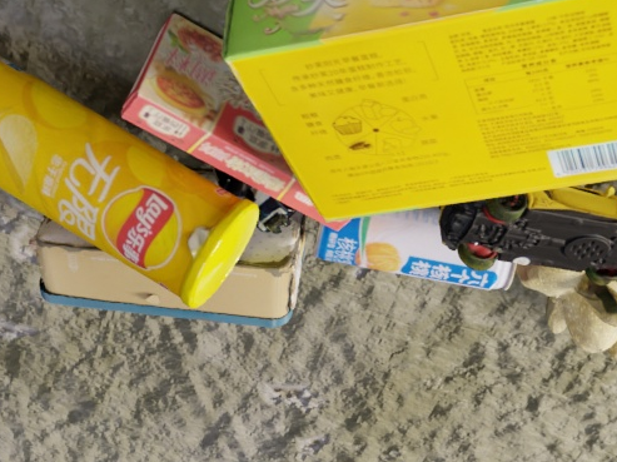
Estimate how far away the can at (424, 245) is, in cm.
77.6
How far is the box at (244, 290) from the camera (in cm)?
76.6
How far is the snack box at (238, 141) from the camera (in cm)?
70.6
